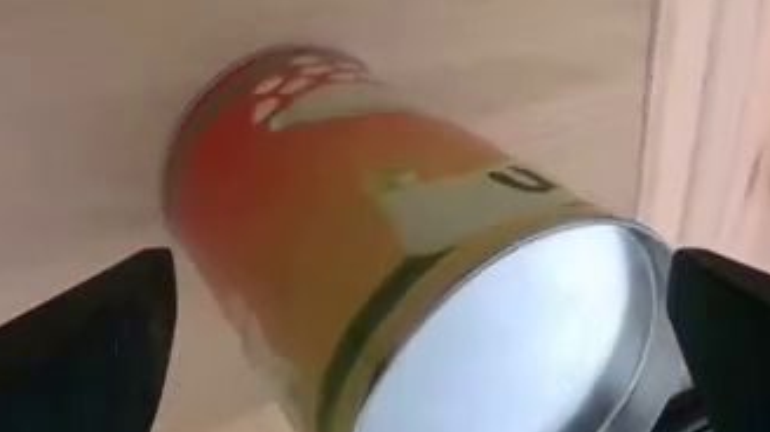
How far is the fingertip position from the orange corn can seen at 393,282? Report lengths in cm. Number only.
0.8
